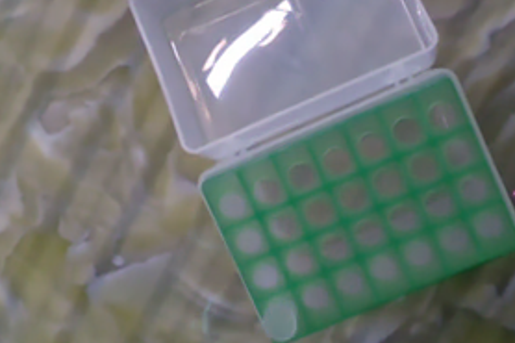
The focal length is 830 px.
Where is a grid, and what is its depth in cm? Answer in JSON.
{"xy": [362, 212], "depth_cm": 37.0}
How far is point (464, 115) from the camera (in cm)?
36.4
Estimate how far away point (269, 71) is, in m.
0.493
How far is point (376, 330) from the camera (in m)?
0.516
